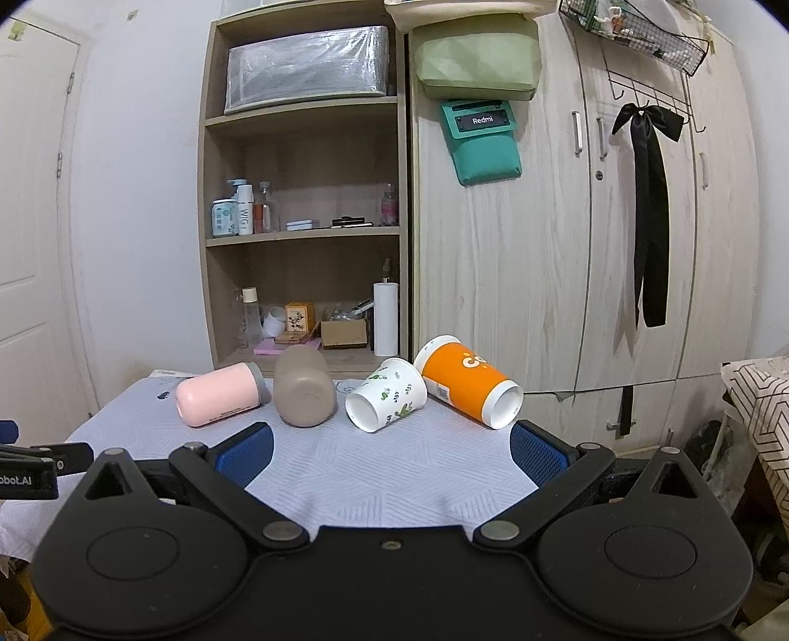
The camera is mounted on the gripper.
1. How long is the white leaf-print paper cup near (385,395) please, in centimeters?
around 10.0 centimeters
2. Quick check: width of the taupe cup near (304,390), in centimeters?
around 7.4 centimeters
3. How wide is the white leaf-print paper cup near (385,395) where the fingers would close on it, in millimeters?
around 62 millimeters
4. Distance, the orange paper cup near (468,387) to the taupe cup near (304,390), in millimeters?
around 193 millimeters
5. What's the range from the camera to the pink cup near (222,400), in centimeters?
around 42.1 centimeters
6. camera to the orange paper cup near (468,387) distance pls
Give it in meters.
around 0.433 meters
